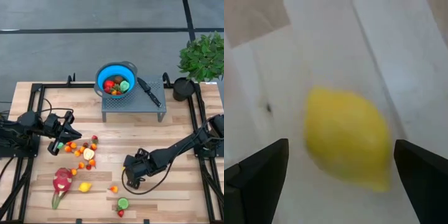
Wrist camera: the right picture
**Question:** wrist cam: the yellow lemon at (348, 138) above or below the jaws' center line, how far
**Answer:** A correction of 0.3 cm up.

**Question:** What's the camera depth reading for the yellow lemon at (348, 138)?
**Answer:** I'd say 11.3 cm.

**Question:** How much left-right adjustment before the fingers are lined up with the yellow lemon at (348, 138)?
**Answer:** It comes to 0.3 cm right.

